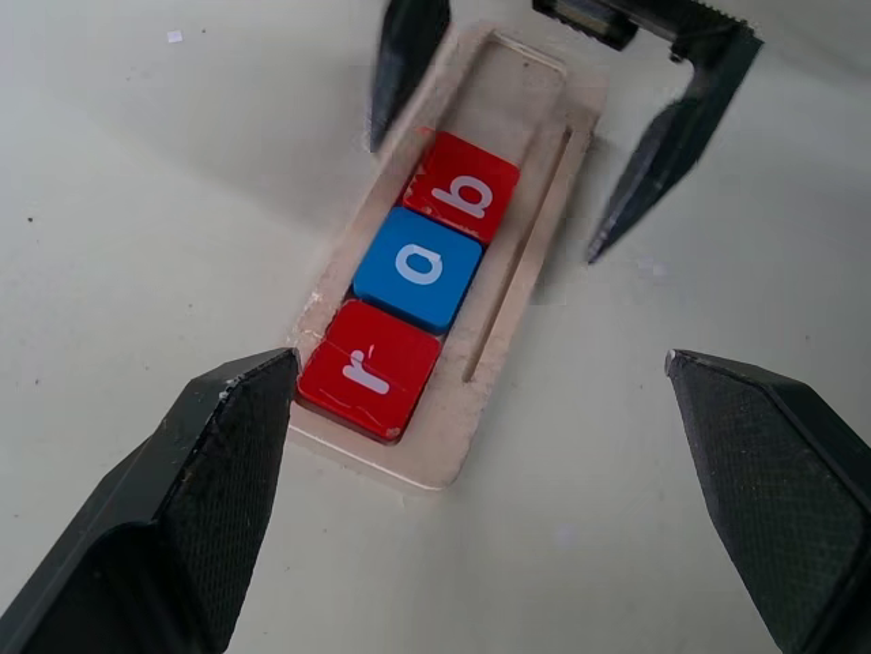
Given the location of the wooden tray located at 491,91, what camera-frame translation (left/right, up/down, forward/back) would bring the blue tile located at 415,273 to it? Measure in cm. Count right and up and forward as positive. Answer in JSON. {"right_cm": 2.7, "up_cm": 7.0, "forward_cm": 3.5}
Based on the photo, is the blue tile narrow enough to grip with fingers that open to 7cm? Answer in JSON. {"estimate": true}
